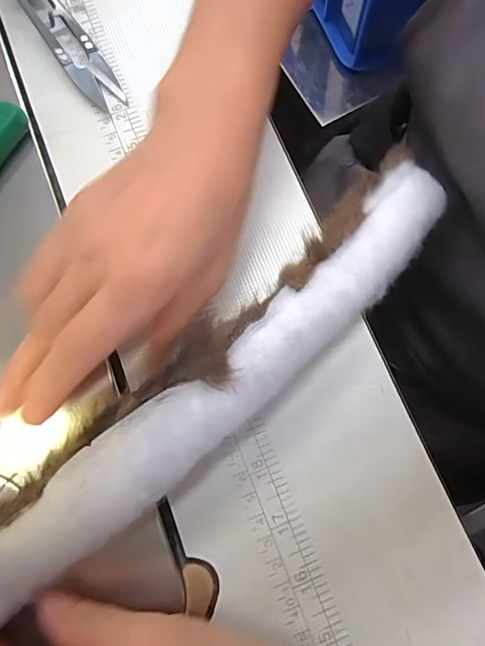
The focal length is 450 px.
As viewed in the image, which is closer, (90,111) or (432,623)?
(432,623)

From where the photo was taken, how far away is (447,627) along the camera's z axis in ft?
0.650

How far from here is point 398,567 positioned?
20.3 cm

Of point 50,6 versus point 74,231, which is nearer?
point 74,231

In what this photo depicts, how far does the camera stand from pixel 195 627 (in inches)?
6.90

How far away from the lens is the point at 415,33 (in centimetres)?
19.9

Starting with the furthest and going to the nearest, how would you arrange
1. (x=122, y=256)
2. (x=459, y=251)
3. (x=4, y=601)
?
(x=459, y=251) > (x=4, y=601) > (x=122, y=256)

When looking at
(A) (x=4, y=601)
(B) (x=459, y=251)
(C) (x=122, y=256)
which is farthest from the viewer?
(B) (x=459, y=251)

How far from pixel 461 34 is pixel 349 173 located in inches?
8.45

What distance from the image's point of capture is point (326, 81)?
0.524m

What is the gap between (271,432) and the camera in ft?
0.713

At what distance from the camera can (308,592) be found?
0.669ft

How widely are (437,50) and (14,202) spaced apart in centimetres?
22.6

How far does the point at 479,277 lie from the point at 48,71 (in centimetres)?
26.5

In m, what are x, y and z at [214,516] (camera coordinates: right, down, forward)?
(-0.012, 0.087, 0.212)

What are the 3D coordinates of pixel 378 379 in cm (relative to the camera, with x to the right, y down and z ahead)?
(6.6, 2.7, 21.8)

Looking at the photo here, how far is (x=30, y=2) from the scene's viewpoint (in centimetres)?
25.6

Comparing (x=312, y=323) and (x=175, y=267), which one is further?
(x=312, y=323)

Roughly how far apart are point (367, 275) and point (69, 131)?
18.0 centimetres

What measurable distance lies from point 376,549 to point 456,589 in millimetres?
37

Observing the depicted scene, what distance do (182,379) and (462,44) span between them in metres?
0.181

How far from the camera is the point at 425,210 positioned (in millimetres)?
214

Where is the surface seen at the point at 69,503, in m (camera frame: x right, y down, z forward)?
(-0.068, 0.071, 0.188)
